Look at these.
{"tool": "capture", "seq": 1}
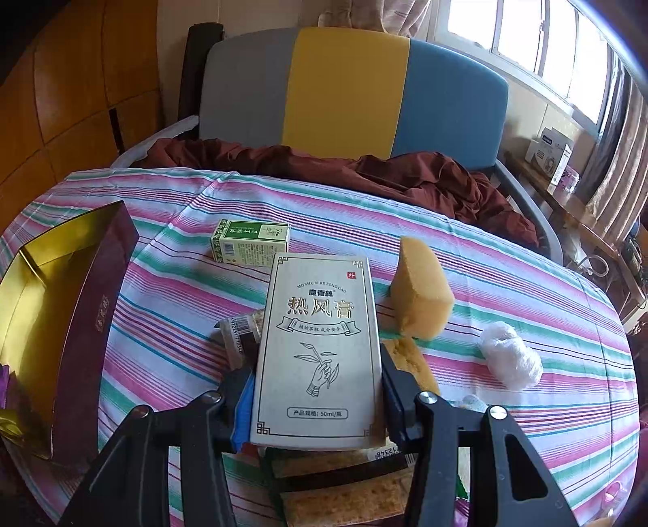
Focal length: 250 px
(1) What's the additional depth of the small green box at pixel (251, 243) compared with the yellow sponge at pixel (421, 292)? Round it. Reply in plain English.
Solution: By about 5 cm.
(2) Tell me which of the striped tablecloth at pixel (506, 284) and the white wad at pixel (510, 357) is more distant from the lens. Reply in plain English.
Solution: The striped tablecloth is further away.
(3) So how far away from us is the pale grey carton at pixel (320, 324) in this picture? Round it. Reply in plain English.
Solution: That's 11 cm.
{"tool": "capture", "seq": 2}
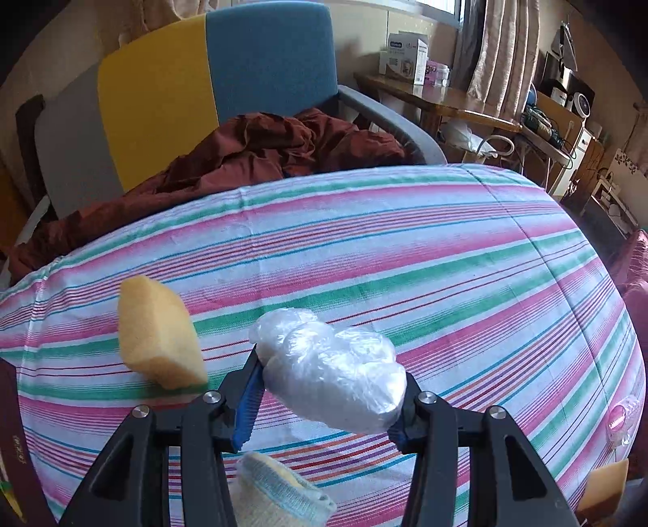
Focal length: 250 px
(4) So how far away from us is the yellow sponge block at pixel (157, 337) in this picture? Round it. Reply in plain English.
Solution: 12 cm.
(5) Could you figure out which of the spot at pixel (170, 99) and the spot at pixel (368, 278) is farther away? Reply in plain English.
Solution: It would be the spot at pixel (170, 99).
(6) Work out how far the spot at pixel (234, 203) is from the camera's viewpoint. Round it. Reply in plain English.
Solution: I'd say 26 cm.
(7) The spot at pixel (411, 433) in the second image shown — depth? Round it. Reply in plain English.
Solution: 7 cm from the camera.
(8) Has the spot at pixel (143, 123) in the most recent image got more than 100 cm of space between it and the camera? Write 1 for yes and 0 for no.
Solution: 0
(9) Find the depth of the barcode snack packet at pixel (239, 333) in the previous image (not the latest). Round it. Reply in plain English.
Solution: Depth: 17 cm.
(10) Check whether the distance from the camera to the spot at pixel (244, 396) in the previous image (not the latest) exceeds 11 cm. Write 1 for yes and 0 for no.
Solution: 0
